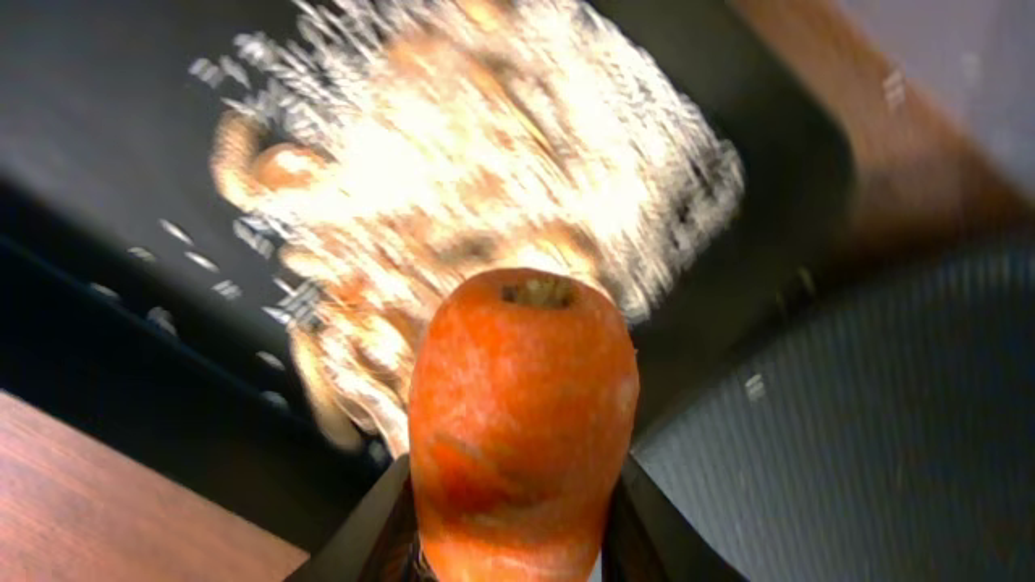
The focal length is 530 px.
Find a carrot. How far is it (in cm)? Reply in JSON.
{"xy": [526, 379], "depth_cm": 6.9}
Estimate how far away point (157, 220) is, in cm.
16.4
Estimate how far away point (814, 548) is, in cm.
21.9
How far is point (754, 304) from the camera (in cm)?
18.7
